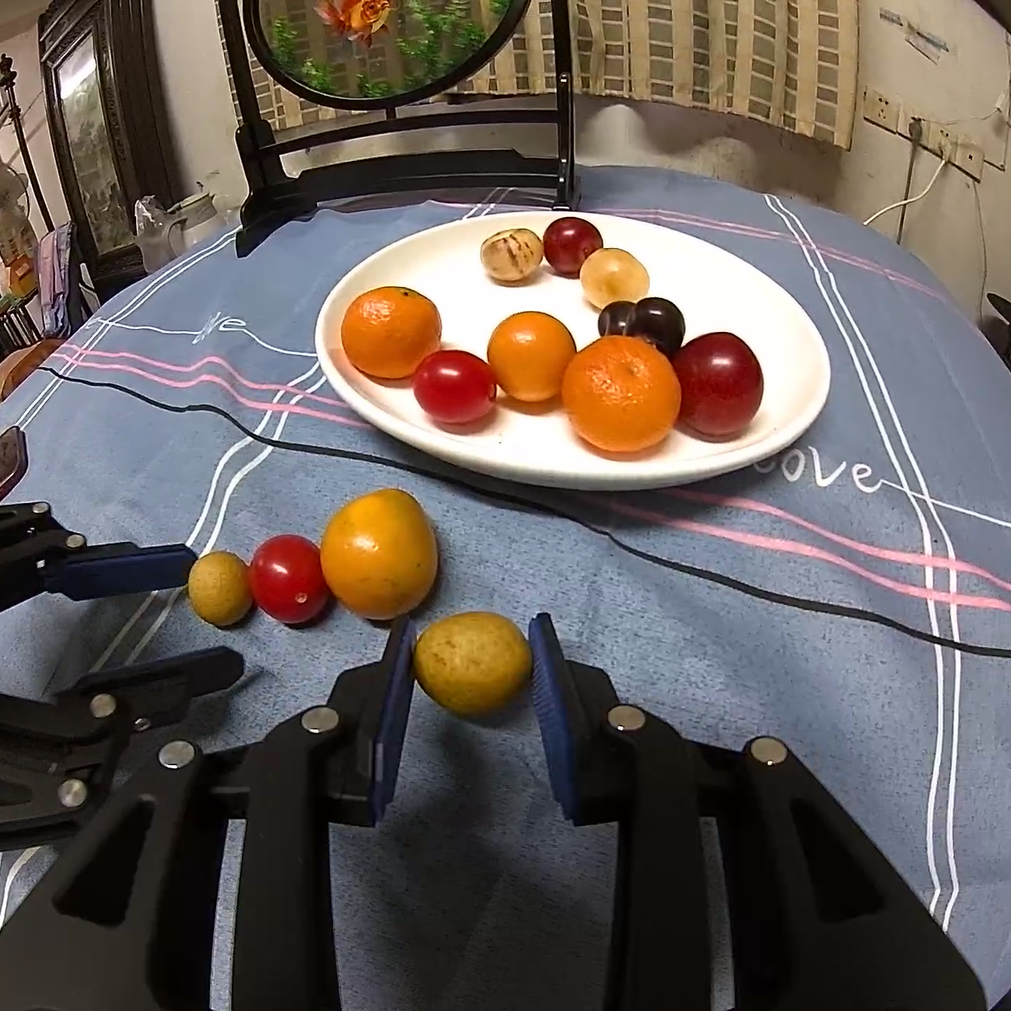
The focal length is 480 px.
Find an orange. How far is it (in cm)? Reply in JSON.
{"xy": [619, 387], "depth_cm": 15.6}
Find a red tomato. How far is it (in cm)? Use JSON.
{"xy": [286, 574], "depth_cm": 14.0}
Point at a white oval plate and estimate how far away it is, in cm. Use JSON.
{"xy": [718, 289], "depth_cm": 23.9}
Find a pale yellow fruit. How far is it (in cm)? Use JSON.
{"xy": [472, 661], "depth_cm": 10.4}
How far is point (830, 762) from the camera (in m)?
0.10
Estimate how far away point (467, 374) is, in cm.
17.3
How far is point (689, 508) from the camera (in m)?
0.16
